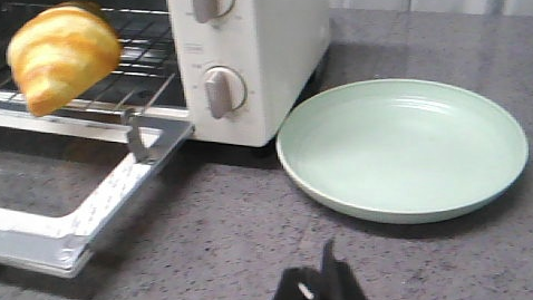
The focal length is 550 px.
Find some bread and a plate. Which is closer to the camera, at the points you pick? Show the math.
Bread: pixel (64, 50), depth ≈ 40.7 cm
Plate: pixel (386, 151), depth ≈ 46.7 cm
Compare the depths: 40.7 < 46.7
Closer to the camera: bread
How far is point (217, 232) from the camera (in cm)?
39.8
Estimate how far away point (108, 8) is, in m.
0.70
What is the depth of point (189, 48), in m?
0.40
